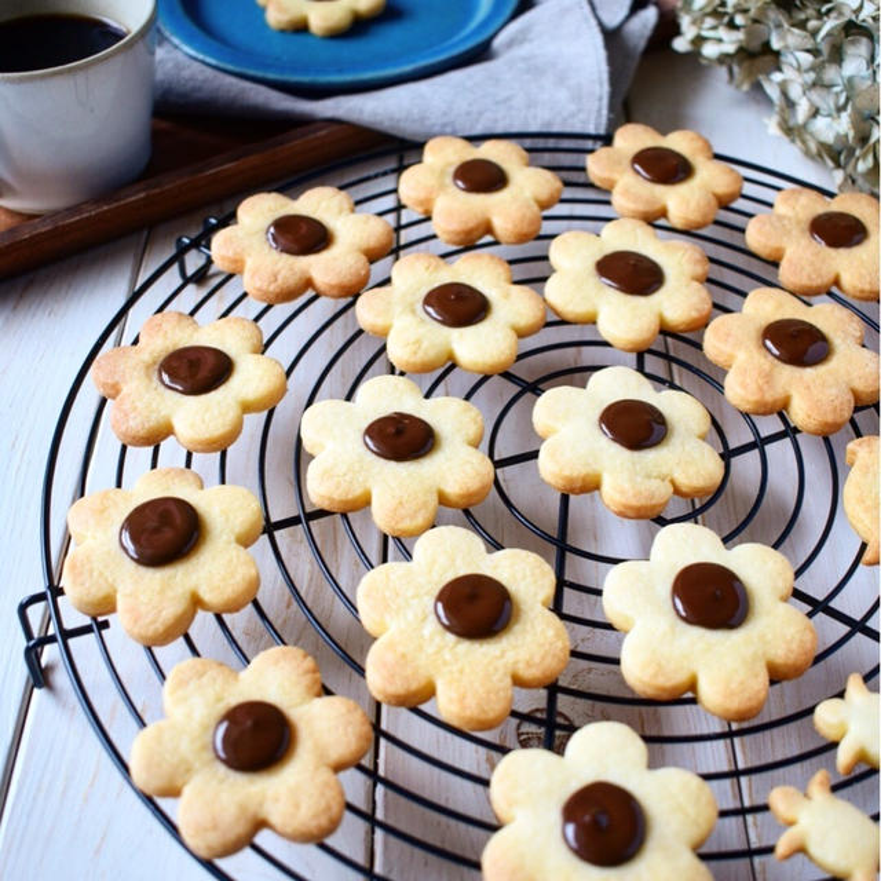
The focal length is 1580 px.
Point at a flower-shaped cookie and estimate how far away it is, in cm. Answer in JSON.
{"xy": [251, 750], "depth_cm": 35.5}
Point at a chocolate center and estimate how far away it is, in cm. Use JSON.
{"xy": [603, 823], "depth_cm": 34.5}
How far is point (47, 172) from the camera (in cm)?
49.6
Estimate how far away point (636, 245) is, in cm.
48.9
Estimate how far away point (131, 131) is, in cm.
50.7
